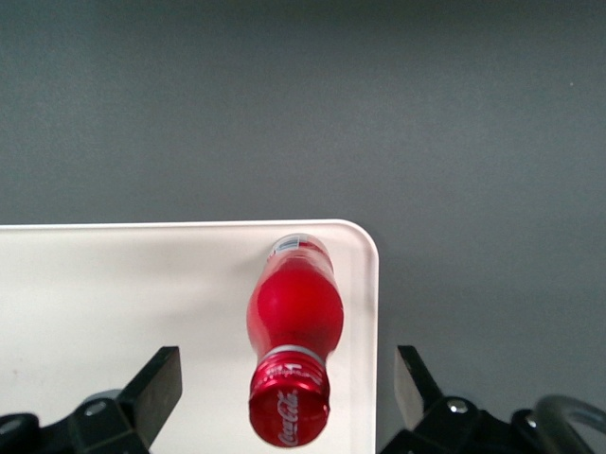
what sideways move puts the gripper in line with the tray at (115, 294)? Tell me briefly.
Should be 0.147 m left.

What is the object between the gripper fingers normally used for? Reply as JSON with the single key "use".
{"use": "holding a drink"}

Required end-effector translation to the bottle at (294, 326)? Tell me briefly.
0.005 m right, 0.013 m up and 0.003 m back to get there.

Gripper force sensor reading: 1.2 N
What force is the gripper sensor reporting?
The gripper force sensor reports 1.2 N.

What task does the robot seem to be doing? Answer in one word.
Grasping

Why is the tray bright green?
The tray isn't green; it's white or cream.

